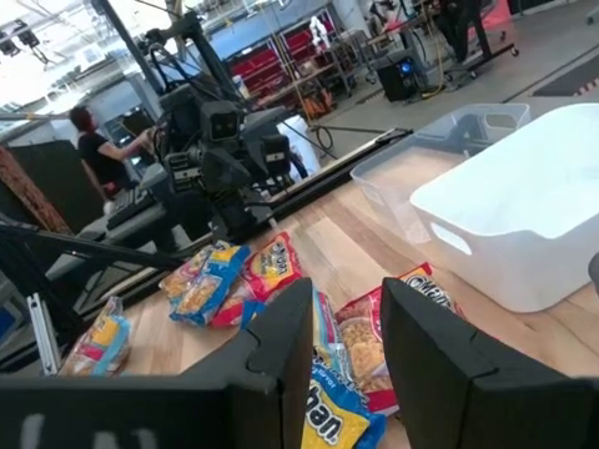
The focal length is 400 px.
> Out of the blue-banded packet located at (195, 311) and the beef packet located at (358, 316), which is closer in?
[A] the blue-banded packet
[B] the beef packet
B
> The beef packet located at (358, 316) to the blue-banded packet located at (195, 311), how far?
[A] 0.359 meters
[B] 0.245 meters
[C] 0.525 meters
B
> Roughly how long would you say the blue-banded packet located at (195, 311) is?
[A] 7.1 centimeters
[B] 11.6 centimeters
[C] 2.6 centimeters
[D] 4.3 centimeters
B
